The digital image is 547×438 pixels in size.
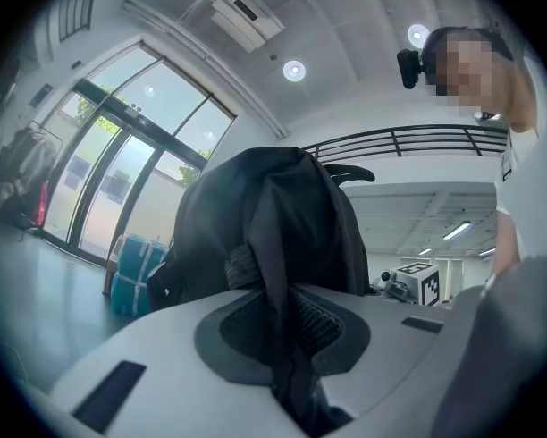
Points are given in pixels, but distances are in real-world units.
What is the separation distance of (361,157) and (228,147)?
2.817m

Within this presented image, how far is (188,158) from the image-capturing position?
7.703 ft

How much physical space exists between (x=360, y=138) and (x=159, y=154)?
3.844m

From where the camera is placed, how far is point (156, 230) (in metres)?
2.026

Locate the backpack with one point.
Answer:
[265,222]

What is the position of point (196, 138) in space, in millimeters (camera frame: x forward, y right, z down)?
(2436, -1679, -1734)

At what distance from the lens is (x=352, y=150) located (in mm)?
2151

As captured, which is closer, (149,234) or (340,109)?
(149,234)

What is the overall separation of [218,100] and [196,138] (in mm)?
1338

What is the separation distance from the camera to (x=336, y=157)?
2.336m

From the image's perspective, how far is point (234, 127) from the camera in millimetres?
2928

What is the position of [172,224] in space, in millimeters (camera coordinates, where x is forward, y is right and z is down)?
(2253, -1937, 115)

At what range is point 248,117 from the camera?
3.151 meters

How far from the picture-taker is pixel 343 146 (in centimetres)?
230.1

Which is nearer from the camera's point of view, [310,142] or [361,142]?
[361,142]

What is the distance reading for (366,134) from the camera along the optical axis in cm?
200.1

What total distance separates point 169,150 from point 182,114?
2.952ft
